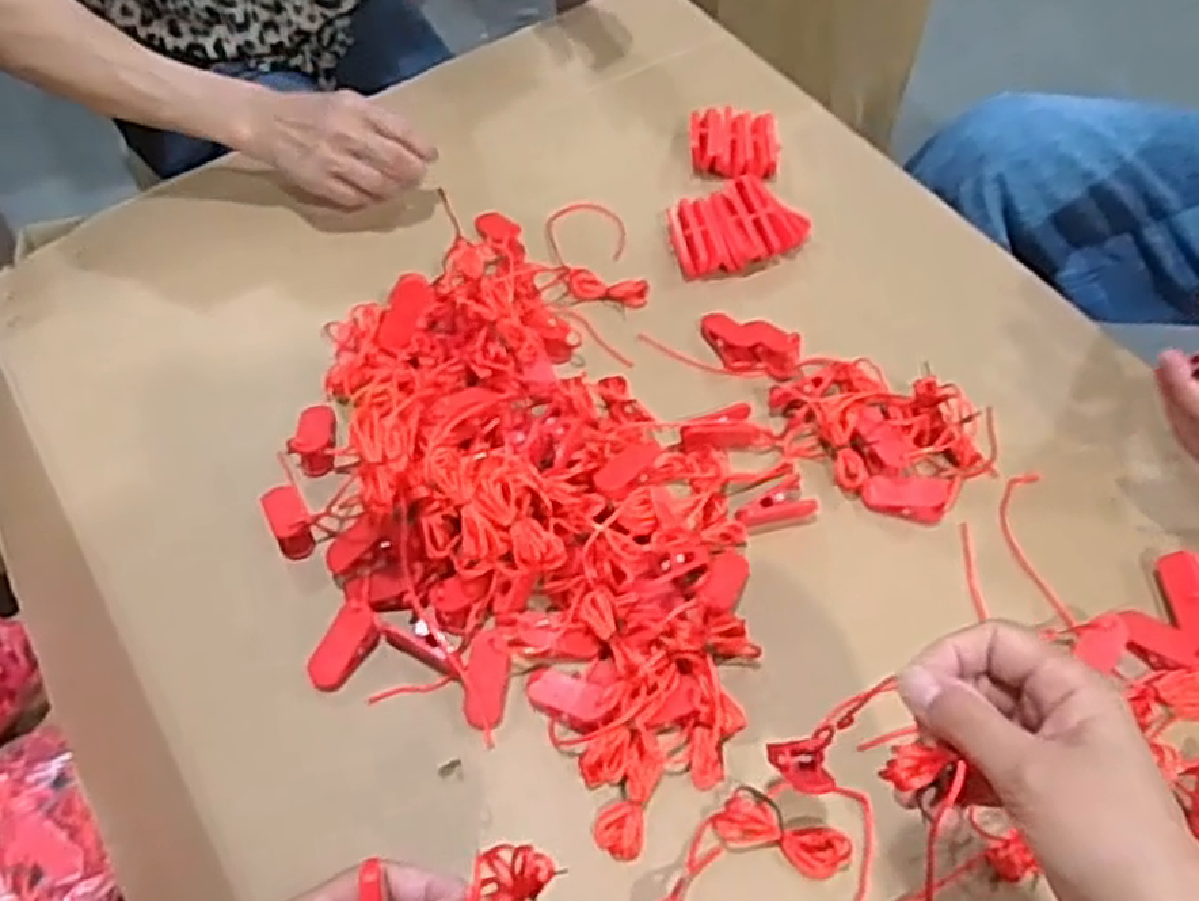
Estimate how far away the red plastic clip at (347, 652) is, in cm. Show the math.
Edge pixels: (369, 608), (319, 689)
True size ≈ 5.2 cm
Apparent size = √((369 − 319)² + (689 − 608)²) = 95 px
Focal length ≈ 1010 px
Distance = focal length × true size ÷ apparent size = 1010 × 5.2 ÷ 95 = 55.3 cm
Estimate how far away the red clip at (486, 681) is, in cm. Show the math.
Edge pixels: (493, 630), (479, 730)
True size ≈ 5.4 cm
Apparent size = √((493 − 479)² + (730 − 630)²) = 101 px
Distance = focal length × true size ÷ apparent size = 1010 × 5.4 ÷ 101 = 54.0 cm
